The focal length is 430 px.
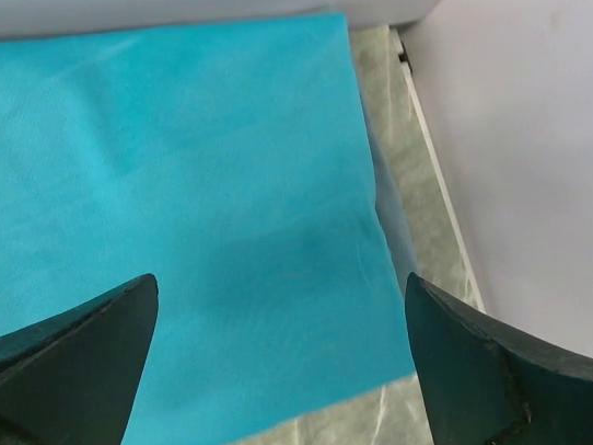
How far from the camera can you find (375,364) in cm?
23.9

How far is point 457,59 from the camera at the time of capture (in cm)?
31.8

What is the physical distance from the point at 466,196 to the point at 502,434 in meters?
0.291

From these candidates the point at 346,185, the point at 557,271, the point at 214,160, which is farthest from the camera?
the point at 557,271

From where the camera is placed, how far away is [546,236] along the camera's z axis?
0.285m

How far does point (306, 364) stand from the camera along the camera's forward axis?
0.226m

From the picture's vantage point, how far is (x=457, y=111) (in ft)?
1.095

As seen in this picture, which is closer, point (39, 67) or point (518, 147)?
point (39, 67)

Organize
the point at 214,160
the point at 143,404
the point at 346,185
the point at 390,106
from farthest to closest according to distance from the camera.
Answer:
the point at 390,106 > the point at 346,185 > the point at 214,160 > the point at 143,404

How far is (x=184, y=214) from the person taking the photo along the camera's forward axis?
21.9 centimetres

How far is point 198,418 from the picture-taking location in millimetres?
206

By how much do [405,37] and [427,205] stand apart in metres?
0.144

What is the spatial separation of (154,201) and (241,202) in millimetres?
44

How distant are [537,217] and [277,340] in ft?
0.639

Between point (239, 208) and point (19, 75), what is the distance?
4.79 inches

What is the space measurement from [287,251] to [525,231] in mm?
181

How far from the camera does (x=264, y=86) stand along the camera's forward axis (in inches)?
9.44

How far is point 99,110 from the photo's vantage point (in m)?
0.215

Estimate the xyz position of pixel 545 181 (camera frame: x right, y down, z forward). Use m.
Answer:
(0.159, -0.026, 0.275)

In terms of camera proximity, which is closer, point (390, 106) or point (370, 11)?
point (370, 11)

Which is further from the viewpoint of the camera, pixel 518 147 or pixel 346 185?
pixel 518 147

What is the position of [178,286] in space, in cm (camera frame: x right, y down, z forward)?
(-5.8, 3.2, 21.2)

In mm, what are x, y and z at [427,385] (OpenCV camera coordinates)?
(38, 47, 123)
